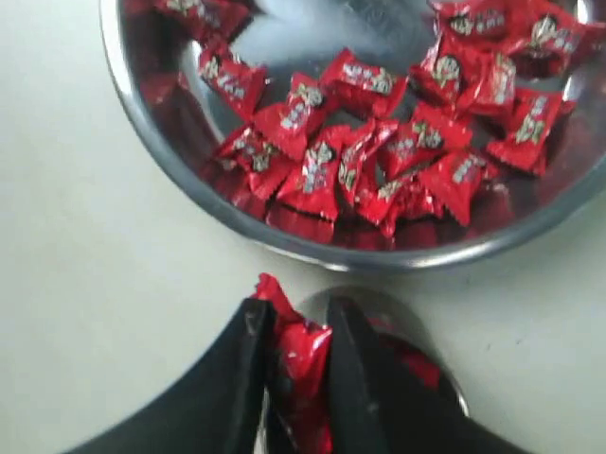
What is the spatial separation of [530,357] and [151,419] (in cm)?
20.2

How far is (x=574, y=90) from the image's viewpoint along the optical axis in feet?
0.696

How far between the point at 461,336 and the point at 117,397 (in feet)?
0.552

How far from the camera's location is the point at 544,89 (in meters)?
0.214

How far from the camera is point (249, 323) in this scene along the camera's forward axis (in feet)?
0.326

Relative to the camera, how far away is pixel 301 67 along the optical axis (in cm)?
22.4

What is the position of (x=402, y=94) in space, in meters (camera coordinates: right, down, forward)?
(0.048, -0.053, 0.221)

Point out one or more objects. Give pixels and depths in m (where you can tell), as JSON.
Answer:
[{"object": "red candy", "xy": [301, 363], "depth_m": 0.093}, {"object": "cup", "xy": [379, 306]}]

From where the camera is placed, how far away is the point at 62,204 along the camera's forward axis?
23.3 cm

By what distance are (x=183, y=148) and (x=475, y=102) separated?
0.407 feet

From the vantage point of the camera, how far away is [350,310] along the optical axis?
0.107 m

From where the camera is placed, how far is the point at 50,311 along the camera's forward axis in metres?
0.233

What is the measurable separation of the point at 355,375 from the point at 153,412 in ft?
0.108

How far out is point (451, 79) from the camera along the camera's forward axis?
0.660ft

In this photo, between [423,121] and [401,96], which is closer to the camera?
[423,121]

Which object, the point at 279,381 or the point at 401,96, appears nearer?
the point at 279,381

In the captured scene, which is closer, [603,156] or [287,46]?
[603,156]

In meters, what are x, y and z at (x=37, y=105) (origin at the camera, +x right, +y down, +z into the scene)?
(-0.131, -0.050, 0.234)
